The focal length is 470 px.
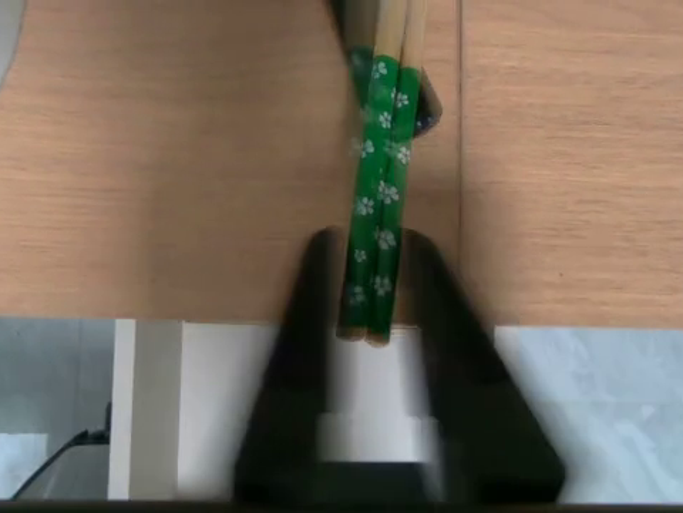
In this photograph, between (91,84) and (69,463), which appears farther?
(69,463)

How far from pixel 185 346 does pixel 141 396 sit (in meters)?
0.11

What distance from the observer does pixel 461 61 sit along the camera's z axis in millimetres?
162

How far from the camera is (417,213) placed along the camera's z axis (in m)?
0.16

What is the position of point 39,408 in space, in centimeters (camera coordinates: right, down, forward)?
(-60.4, 30.3, 91.3)

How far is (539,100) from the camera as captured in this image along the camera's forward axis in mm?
163

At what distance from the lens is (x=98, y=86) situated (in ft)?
0.53

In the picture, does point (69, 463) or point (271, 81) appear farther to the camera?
point (69, 463)

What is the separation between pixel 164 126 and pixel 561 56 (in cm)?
14.2

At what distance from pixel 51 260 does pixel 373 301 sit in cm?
11.0

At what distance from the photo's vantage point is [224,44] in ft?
0.53

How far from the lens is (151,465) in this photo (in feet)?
1.49

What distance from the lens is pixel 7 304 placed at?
15.2 cm

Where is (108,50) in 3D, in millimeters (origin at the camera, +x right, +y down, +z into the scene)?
(-82, -73, 161)

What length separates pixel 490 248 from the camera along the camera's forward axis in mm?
157

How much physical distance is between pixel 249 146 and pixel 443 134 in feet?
0.22

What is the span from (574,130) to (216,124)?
124 mm

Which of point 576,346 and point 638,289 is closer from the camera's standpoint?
point 638,289

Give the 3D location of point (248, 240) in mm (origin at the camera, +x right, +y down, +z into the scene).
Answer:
(-31, -6, 156)

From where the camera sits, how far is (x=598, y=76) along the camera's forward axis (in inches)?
6.43

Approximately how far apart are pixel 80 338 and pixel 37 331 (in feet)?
0.28
